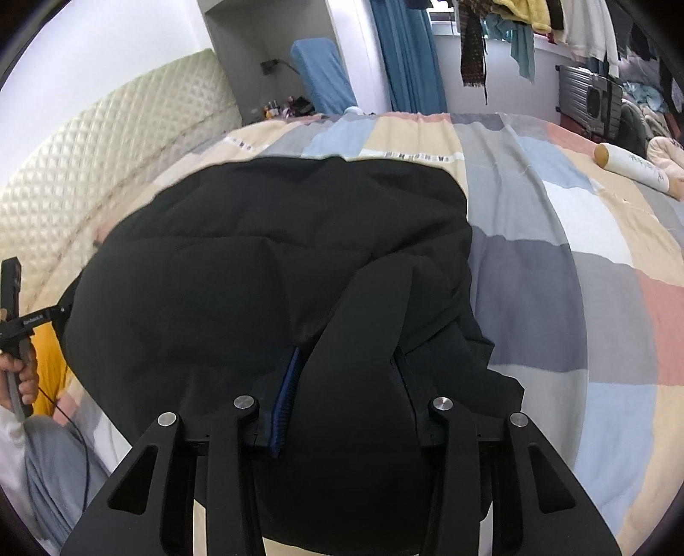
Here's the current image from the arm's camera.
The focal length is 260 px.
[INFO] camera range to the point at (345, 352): 9.6 centimetres
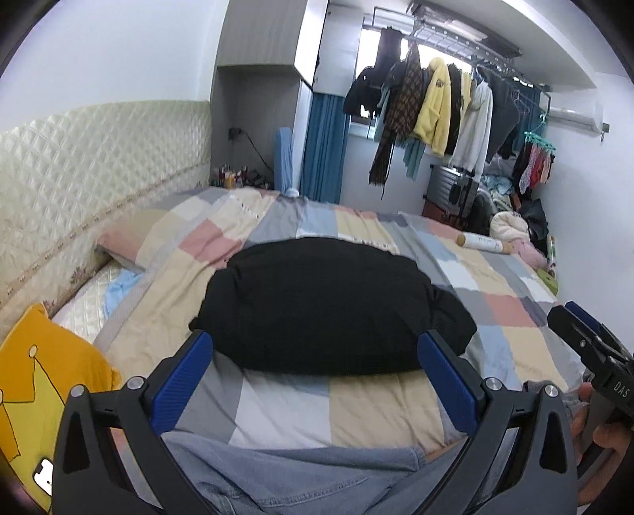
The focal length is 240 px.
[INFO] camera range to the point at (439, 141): 126.6 centimetres
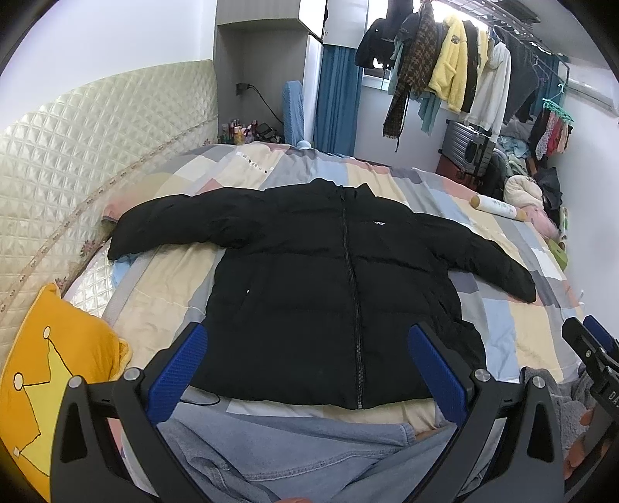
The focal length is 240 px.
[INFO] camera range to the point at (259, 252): 54.1 centimetres
